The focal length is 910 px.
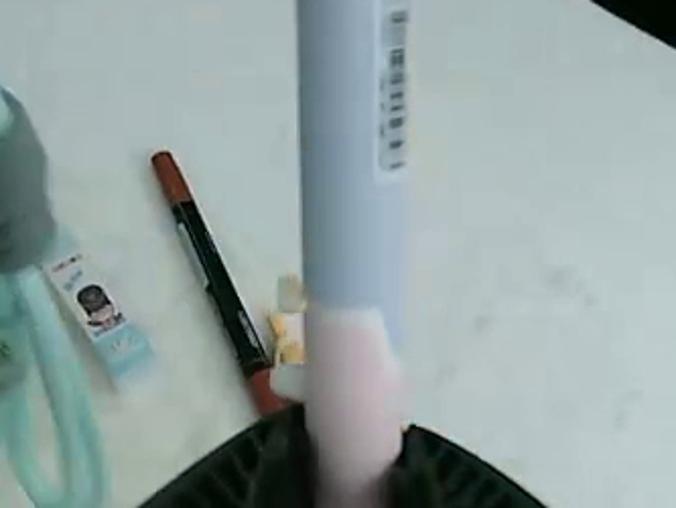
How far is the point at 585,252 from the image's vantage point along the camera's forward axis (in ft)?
1.34

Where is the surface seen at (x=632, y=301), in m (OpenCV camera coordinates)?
(0.132, 0.021, 0.401)

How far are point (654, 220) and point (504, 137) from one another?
81 millimetres

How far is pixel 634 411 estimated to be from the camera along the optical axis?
1.235 feet

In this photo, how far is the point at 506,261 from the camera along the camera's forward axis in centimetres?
39.8

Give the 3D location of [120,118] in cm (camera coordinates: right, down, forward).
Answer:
(-9.0, -5.6, 39.4)

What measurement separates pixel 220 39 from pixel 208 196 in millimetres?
83

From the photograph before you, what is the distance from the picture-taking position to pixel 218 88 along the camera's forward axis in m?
0.41

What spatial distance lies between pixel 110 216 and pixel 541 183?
0.19 m

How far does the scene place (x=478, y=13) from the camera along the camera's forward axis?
462mm

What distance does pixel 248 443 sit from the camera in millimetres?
126

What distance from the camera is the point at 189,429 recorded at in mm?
337

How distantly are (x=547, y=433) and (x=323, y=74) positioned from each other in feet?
0.94

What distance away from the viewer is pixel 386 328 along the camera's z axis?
0.399 feet

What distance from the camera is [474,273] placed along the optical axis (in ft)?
1.28

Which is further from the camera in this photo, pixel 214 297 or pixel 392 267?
pixel 214 297

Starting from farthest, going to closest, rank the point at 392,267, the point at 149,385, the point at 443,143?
the point at 443,143, the point at 149,385, the point at 392,267

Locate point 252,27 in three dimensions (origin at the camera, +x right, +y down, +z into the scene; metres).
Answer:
(-0.039, -0.104, 0.431)

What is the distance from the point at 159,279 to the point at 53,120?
3.26 inches

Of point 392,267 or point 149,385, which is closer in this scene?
point 392,267

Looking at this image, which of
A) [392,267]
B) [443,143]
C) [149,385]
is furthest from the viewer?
[443,143]

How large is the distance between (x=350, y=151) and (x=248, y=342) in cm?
24.7

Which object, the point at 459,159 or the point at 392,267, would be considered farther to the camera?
the point at 459,159
